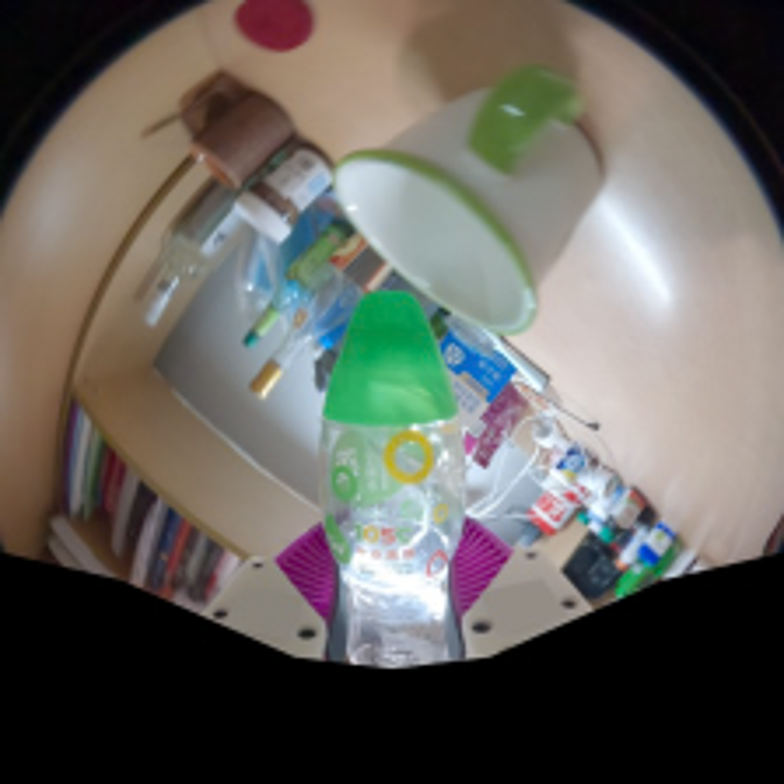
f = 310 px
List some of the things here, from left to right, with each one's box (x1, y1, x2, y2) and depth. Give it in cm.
- book: [158, 522, 192, 598]; 33.3 cm
- book: [206, 550, 242, 602]; 37.5 cm
- white cable: [466, 413, 539, 518]; 76.6 cm

